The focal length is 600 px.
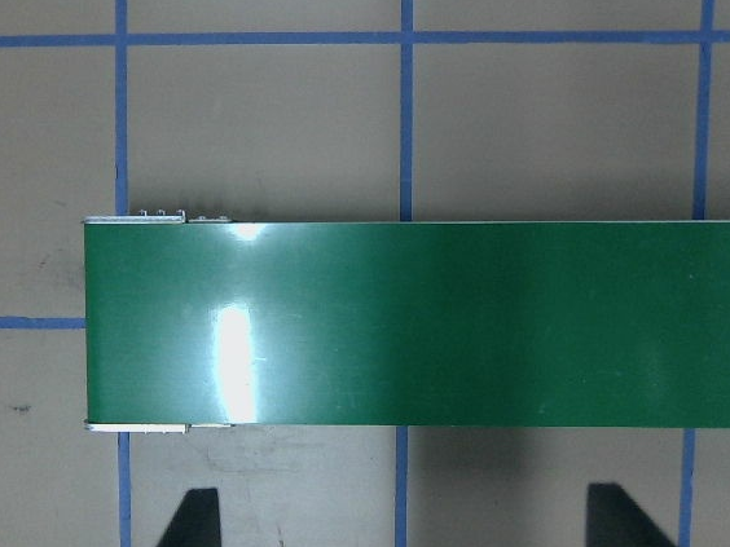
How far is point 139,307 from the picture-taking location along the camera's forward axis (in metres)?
0.44

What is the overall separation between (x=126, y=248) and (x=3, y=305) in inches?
6.49

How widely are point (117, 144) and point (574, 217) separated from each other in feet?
1.29

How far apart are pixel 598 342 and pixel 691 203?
0.534ft

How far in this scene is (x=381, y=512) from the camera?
0.52m

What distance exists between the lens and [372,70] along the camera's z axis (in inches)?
19.77

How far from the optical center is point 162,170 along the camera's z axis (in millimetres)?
509

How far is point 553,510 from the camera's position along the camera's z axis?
1.680 feet

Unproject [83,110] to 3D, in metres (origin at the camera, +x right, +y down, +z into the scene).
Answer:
(-0.241, -0.140, 0.508)

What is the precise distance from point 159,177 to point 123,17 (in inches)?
5.46

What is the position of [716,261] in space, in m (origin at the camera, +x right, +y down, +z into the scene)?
(0.252, -0.008, 0.432)

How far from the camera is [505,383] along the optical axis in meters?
0.44

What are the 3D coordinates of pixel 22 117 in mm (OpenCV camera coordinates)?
(-294, -135, 509)

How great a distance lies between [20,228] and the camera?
0.51 metres

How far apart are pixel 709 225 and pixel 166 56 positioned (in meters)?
0.45

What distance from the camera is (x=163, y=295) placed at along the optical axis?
17.38 inches

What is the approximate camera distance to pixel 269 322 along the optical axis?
44.1 centimetres

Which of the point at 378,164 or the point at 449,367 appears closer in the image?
the point at 449,367

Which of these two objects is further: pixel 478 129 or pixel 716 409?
pixel 478 129

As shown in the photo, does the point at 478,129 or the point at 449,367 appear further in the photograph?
the point at 478,129

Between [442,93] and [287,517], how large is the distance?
0.39 metres
